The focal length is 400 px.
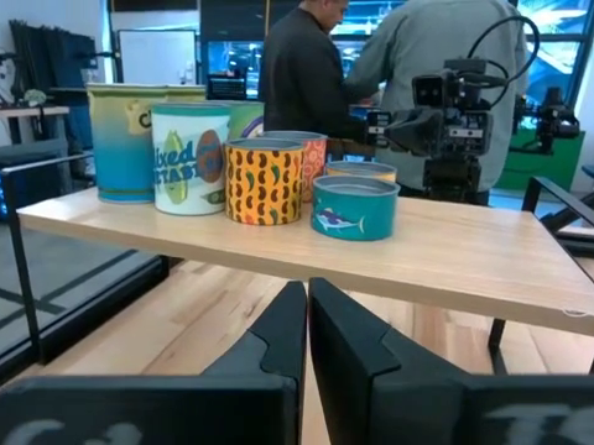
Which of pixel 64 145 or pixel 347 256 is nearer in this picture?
pixel 347 256

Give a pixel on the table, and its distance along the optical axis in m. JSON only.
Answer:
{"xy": [462, 260], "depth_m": 0.273}

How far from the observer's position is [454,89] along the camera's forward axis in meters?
0.54

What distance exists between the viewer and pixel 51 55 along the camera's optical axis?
3489mm

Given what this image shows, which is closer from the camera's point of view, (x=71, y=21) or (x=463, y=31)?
(x=463, y=31)

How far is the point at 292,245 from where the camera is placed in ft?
0.90

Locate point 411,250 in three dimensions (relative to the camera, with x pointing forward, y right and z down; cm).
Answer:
(28.3, 7.8, 1.9)

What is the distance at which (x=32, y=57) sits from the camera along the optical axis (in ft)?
11.10

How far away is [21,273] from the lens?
0.31 metres

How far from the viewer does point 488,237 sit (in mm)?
318

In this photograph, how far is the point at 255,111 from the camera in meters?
0.37

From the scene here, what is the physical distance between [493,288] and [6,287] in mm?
2388

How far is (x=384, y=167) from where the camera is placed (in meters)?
0.38

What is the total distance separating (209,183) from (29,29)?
4.16 meters

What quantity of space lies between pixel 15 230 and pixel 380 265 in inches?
10.93

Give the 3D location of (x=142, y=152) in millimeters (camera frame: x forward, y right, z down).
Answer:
(327, -129, -59)

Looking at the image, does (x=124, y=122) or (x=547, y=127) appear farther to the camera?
(x=547, y=127)

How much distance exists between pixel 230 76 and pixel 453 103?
12.507 feet
